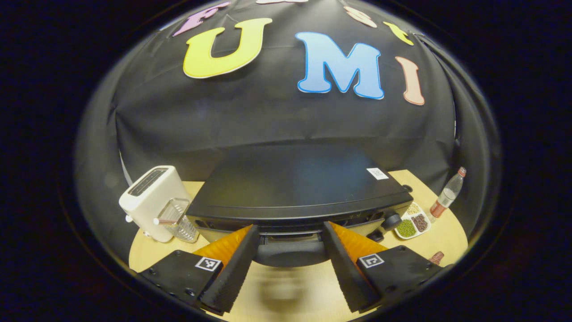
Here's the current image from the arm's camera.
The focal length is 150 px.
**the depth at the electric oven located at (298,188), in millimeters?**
197

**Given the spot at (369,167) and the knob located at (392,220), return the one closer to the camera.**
knob located at (392,220)

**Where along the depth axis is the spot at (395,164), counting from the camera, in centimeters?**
54.4

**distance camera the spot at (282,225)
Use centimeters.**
15.1

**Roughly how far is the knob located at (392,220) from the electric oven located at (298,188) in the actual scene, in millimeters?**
162

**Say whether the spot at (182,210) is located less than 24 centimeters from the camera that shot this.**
No.

